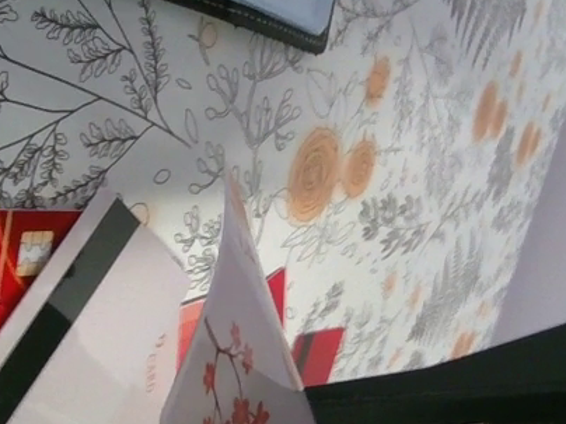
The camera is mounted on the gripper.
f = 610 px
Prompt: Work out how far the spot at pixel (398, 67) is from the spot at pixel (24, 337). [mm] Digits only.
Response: 207

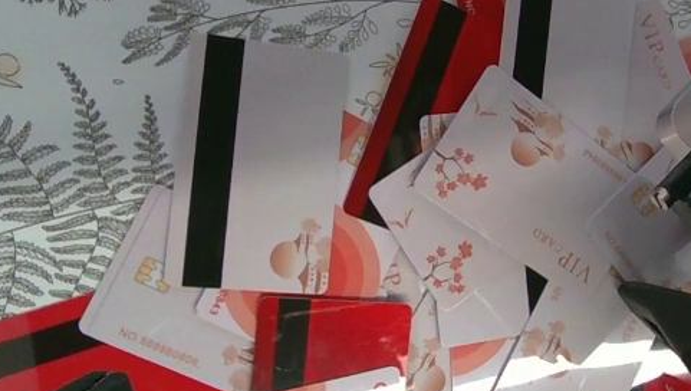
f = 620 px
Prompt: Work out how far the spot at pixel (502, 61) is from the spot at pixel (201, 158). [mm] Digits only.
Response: 113

